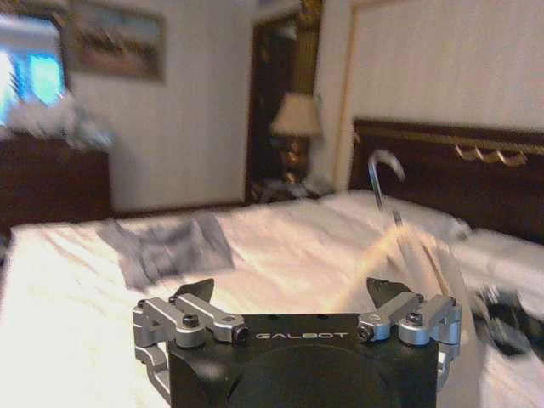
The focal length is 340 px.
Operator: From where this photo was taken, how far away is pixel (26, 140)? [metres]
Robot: Looks like 2.47 m.
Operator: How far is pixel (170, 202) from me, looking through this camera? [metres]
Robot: I'd estimate 3.74 m.
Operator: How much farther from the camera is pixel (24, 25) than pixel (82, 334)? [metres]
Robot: 1.80 m farther.
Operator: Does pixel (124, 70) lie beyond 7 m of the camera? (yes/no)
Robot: no
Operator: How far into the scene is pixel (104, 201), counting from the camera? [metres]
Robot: It's about 2.88 m away.
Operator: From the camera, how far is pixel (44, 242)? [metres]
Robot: Depth: 1.32 m.
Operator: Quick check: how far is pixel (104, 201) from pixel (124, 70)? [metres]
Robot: My estimate is 1.28 m.
